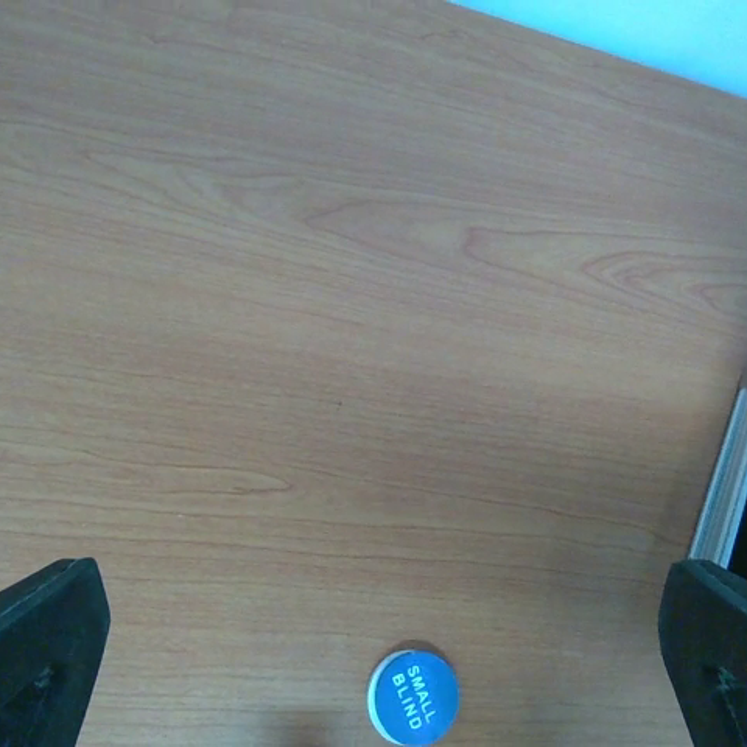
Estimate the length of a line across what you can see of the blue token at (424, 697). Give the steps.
Physical span ≈ 5.0 cm
Opposite edges: (368, 697), (458, 697)
Apparent span = 458 - 368 = 90 px
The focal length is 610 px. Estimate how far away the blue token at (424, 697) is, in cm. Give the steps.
Depth = focal length × physical span / apparent span = 610 × 5.0 / 90 = 33.9 cm
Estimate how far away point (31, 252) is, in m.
0.333
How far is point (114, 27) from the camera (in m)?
0.381
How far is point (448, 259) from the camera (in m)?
0.405
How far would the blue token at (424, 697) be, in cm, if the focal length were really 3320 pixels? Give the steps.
Depth = focal length × physical span / apparent span = 3320 × 5.0 / 90 = 184.4 cm
